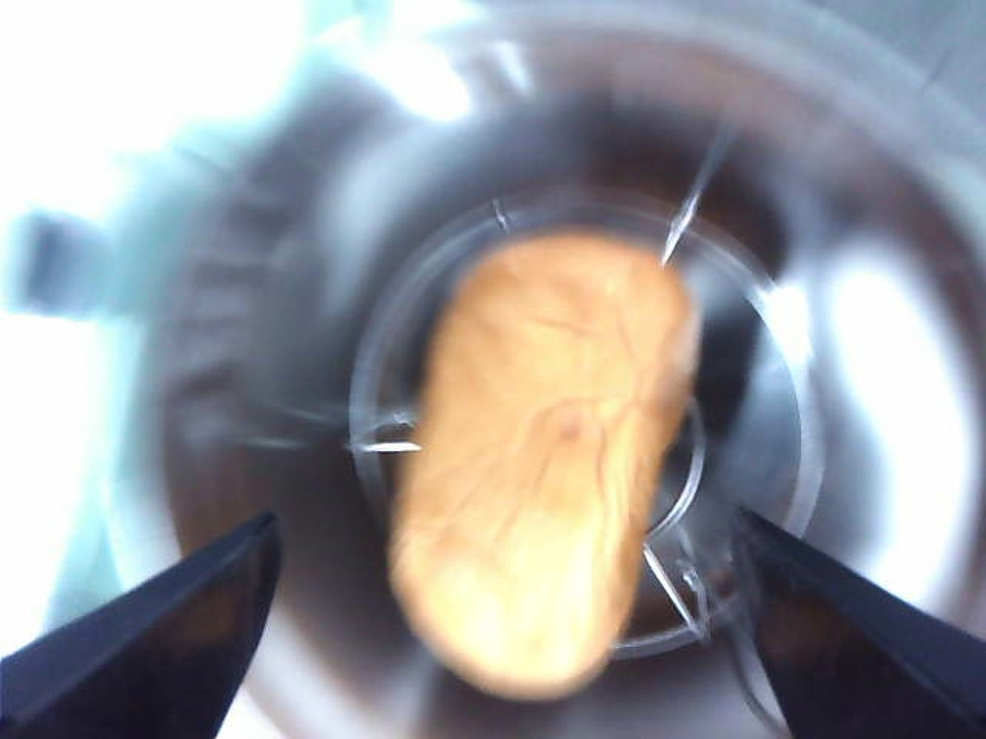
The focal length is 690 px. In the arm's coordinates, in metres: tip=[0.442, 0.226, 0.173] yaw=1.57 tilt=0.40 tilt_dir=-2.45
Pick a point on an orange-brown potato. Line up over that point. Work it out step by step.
Orange-brown potato: at (539, 478)
Going straight down, the gripper lands at: (530, 511)
Gap right in the image ≈ 0.001 m
Gap up in the image ≈ 0.007 m
Image right, in the arm's axes = (cos(yaw), sin(yaw)) = (cos(1.57), sin(1.57)) = (0.001, 1.000)
Image up, in the arm's axes = (-sin(yaw), cos(yaw)) = (-1.000, 0.001)
Move = gap right × image right + gap up × image up = 0.001 × (0.001, 1.000) + 0.007 × (-1.000, 0.001) = (-0.007, 0.001) m
New position = tip + move = (0.442, 0.226) + (-0.007, 0.001) = (0.435, 0.227) m
Distance to move = √((-0.007)² + 0.001²) = 0.007 m
Lined up before the move (within 0.02 m)? 0.007 < 0.02, so yes
